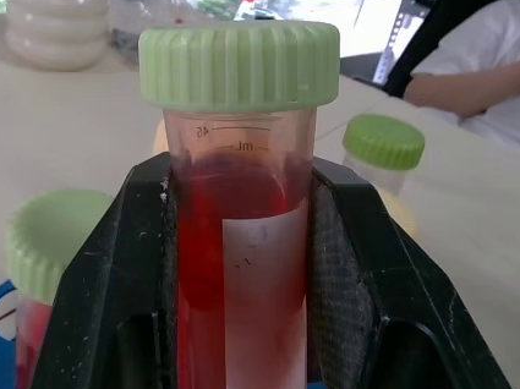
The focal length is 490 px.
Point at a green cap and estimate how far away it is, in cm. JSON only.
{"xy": [251, 66], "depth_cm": 6.9}
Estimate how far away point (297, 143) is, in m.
0.079
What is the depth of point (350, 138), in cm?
21.6
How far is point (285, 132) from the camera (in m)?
0.077
